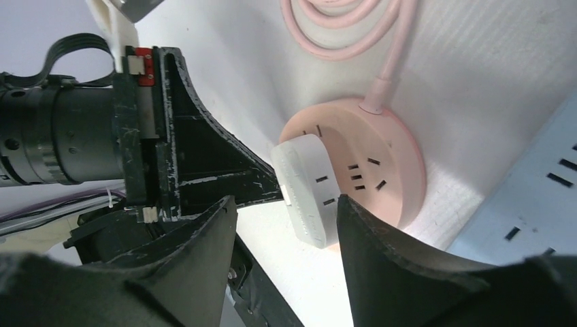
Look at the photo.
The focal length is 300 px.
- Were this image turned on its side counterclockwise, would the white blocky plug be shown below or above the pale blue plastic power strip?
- Below
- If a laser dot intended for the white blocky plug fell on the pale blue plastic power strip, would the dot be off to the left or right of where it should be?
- Right
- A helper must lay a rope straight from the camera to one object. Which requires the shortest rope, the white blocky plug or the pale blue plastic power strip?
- The pale blue plastic power strip
